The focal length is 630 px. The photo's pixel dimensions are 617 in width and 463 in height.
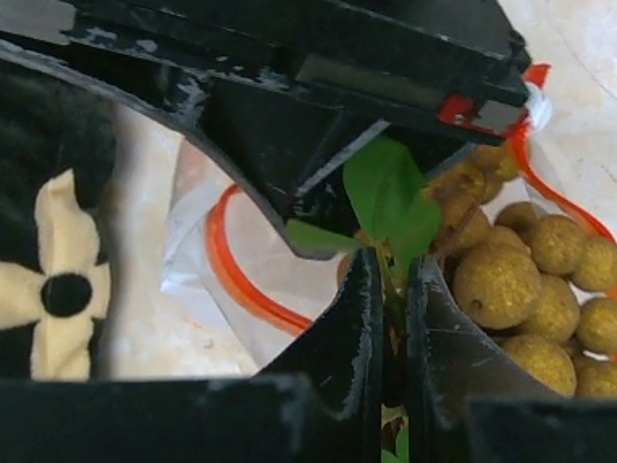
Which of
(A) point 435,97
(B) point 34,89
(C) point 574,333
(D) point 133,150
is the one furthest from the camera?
(D) point 133,150

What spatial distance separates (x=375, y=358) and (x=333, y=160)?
67mm

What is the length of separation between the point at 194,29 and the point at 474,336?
66 mm

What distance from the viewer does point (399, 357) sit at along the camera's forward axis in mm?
106

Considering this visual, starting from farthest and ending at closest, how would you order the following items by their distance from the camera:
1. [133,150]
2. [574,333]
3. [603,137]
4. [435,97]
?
[133,150] > [603,137] > [574,333] > [435,97]

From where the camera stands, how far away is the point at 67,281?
1.401ft

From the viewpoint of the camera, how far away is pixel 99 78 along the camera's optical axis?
0.11 meters

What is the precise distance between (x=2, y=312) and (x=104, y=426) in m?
0.41

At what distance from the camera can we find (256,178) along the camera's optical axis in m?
0.16

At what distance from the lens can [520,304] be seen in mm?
184

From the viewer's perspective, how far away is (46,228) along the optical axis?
418 millimetres

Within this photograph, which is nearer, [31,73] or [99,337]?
[31,73]

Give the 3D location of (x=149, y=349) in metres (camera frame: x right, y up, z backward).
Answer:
(-0.109, -0.081, -0.464)

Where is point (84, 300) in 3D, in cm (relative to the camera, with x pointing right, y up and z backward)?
(-14.3, -4.4, -43.4)

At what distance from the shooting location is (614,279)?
215 mm

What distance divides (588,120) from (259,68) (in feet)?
0.94

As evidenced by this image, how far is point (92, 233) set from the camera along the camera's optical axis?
0.44 meters

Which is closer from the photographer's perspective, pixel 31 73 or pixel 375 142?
pixel 375 142

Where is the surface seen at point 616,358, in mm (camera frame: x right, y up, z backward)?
(110, -46, -216)

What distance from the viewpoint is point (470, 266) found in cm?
18.8

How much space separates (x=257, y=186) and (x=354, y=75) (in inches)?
2.35

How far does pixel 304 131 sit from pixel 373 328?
0.205 ft

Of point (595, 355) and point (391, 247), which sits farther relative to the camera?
point (595, 355)
